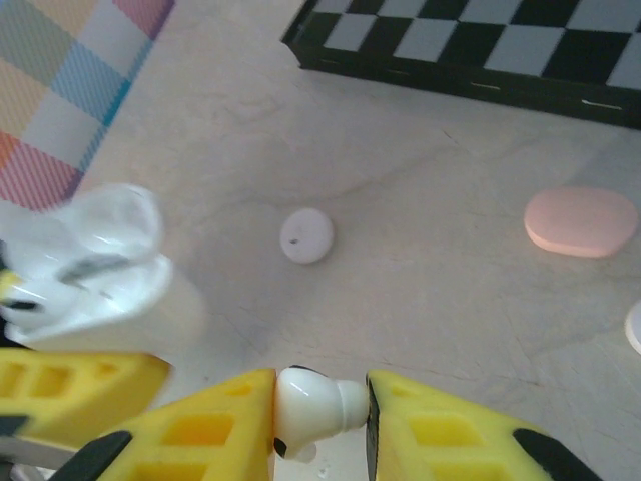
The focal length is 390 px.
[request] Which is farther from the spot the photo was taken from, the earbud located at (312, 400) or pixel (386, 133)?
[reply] pixel (386, 133)
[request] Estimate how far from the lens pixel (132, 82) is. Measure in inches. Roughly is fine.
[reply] 27
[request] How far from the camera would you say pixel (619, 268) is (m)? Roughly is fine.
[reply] 0.24
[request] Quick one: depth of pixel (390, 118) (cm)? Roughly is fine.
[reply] 36
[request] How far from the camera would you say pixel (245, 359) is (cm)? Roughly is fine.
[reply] 35
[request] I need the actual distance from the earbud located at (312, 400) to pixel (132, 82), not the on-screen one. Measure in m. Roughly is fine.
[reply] 0.74
